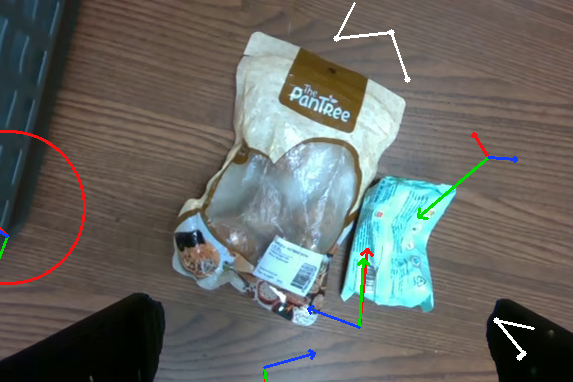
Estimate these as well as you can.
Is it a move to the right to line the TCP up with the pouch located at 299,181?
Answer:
No
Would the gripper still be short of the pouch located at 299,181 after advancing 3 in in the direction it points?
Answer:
Yes
